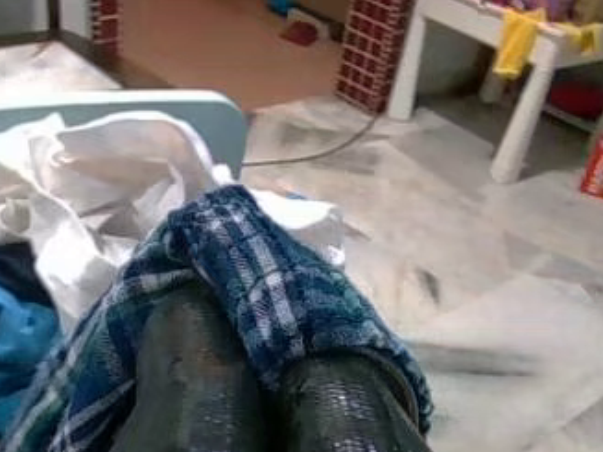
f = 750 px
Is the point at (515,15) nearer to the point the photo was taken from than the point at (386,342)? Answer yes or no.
No.
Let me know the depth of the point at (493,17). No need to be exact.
Around 2.0 metres.
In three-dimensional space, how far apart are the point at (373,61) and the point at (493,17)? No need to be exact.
About 0.4 metres.
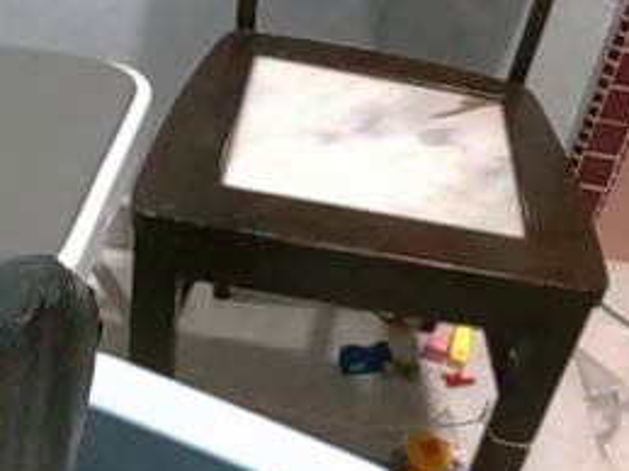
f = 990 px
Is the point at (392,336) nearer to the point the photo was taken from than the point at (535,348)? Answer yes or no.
No.
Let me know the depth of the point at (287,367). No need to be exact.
Around 1.3 metres.
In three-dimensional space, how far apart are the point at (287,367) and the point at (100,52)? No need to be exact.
About 0.5 metres.
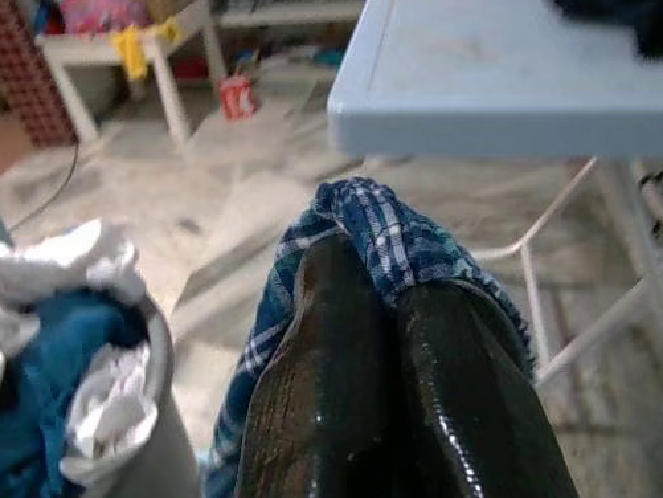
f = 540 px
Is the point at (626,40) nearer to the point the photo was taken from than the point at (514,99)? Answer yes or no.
No.
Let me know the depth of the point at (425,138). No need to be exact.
Around 0.4 metres.
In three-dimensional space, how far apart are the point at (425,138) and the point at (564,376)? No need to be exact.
About 0.8 metres.
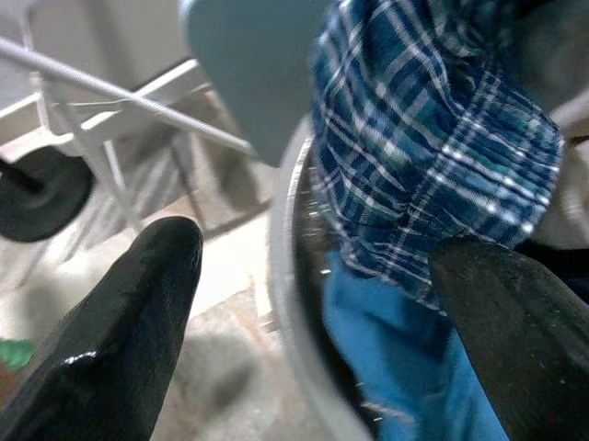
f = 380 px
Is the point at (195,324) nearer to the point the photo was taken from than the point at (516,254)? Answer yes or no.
No.
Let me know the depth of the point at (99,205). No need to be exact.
Around 1.0 metres.
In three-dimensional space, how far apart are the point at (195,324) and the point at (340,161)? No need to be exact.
About 0.8 metres.
